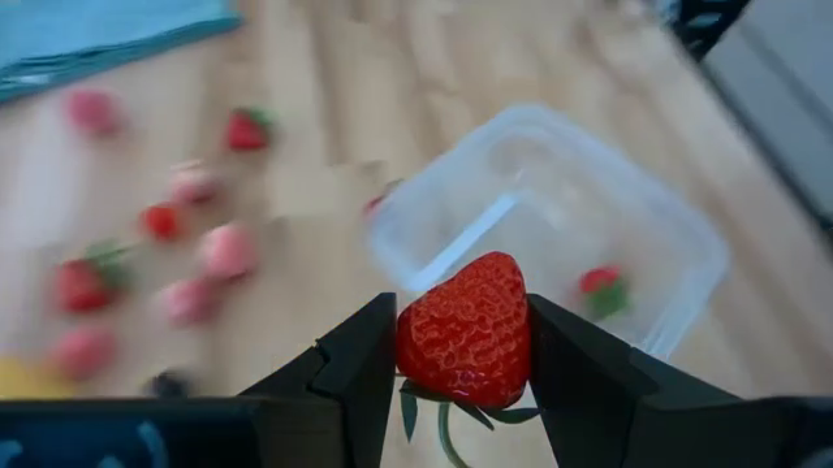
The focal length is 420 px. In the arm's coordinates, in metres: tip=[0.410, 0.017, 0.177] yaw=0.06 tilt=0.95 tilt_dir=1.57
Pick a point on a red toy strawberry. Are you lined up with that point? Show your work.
Red toy strawberry: at (465, 332)
Where the gripper would land, going straight down: (459, 311)
Error right in the picture ≈ -0.002 m
Error up in the picture ≈ -0.012 m
Picture right, in the arm's axes = (cos(yaw), sin(yaw)) = (cos(0.06), sin(0.06)) = (0.998, 0.060)
Picture up, in the arm's axes = (-sin(yaw), cos(yaw)) = (-0.060, 0.998)
Move = error right × picture right + error up × picture up = -0.002 × (0.998, 0.060) + (-0.012) × (-0.060, 0.998) = (-0.001, -0.012) m
Goal = tip + move = (0.410, 0.017) + (-0.001, -0.012) = (0.409, 0.005) m
Length of the move = √((-0.001)² + (-0.012)²) = 0.012 m
Lined up (within 0.02 m)? 0.012 < 0.02, so yes
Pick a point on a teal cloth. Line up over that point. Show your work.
Teal cloth: at (104, 33)
Where the gripper would land, going straight down: (459, 311)
Error right in the picture ≈ -0.277 m
Error up in the picture ≈ 0.307 m
Picture right, in the arm's axes = (cos(yaw), sin(yaw)) = (cos(0.06), sin(0.06)) = (0.998, 0.060)
Picture up, in the arm's axes = (-sin(yaw), cos(yaw)) = (-0.060, 0.998)
Move = error right × picture right + error up × picture up = -0.277 × (0.998, 0.060) + 0.307 × (-0.060, 0.998) = (-0.295, 0.290) m
Goal = tip + move = (0.410, 0.017) + (-0.295, 0.290) = (0.115, 0.307) m
Length of the move = √((-0.295)² + 0.290²) = 0.414 m
Lined up to begin with (within 0.02 m)? 0.414 ≥ 0.02, so no
